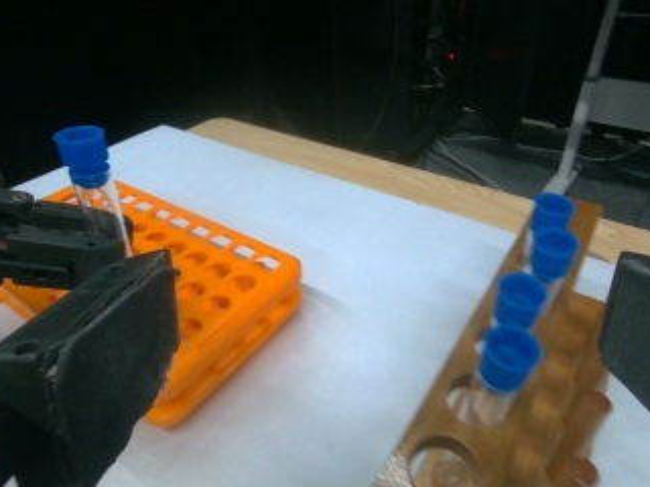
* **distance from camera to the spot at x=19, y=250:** 0.169m
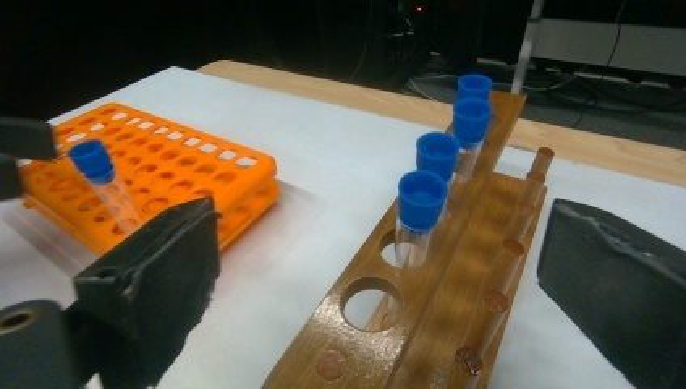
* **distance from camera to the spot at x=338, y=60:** 1.553m
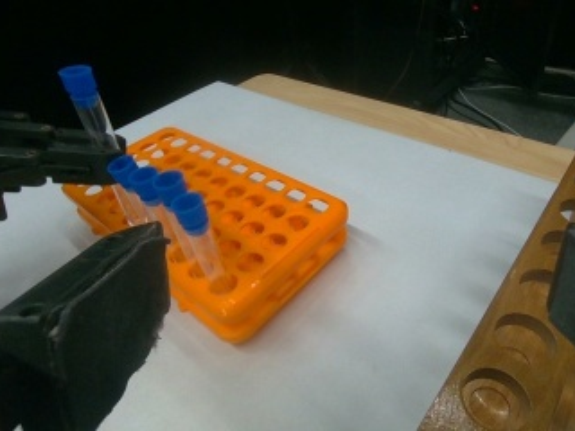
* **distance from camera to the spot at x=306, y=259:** 0.264m
